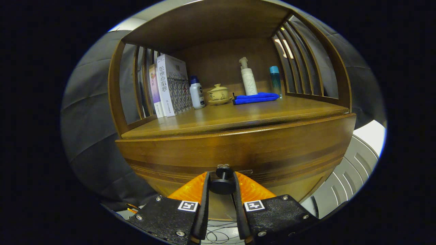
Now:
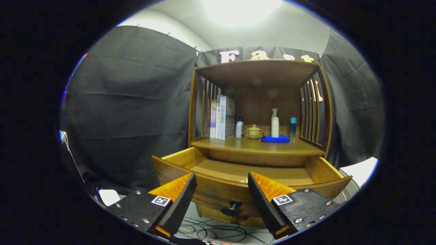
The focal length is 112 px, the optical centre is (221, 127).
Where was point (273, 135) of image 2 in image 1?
[249, 93]
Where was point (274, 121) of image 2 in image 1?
[246, 74]
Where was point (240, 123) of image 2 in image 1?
[195, 85]
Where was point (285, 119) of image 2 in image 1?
[260, 74]
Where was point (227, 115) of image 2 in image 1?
[172, 78]
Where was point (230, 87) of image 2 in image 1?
[178, 50]
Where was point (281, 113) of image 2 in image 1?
[253, 66]
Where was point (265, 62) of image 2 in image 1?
out of view
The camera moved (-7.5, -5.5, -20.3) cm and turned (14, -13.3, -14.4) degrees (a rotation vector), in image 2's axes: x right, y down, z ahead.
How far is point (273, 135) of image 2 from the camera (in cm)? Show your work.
In image 1: (249, 93)
Lens distortion: too large to triangulate
Depth by eye ≈ 56.4 cm
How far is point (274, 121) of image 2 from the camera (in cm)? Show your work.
In image 1: (246, 74)
Lens distortion: too large to triangulate
Depth by eye ≈ 56.5 cm
